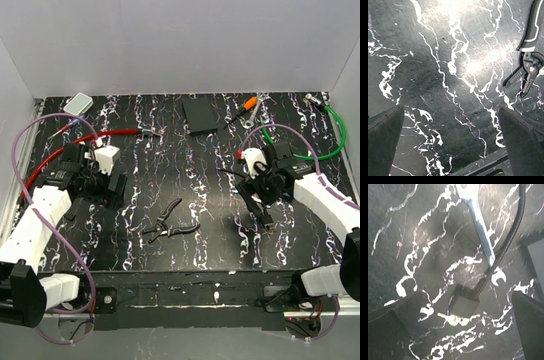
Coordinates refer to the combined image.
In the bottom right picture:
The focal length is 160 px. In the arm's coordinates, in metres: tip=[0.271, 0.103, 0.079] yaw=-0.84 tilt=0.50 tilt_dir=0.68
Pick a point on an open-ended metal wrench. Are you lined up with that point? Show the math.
Open-ended metal wrench: pixel (480, 224)
Going straight down, the gripper lands at: (465, 269)
Error right in the image ~ 0.018 m
Error up in the image ~ 0.058 m
Image right, in the arm's axes = (cos(yaw), sin(yaw)) = (cos(-0.84), sin(-0.84)) = (0.667, -0.745)
Image up, in the arm's axes = (-sin(yaw), cos(yaw)) = (0.745, 0.667)
Move = error right * image right + error up * image up = 0.018 * (0.667, -0.745) + 0.058 * (0.745, 0.667) = (0.055, 0.025) m
New position = tip + move = (0.271, 0.103) + (0.055, 0.025) = (0.326, 0.128) m
Distance to move = sqrt(0.055**2 + 0.025**2) = 0.060 m
Lined up (within 0.02 m)? 0.060 >= 0.02, so no
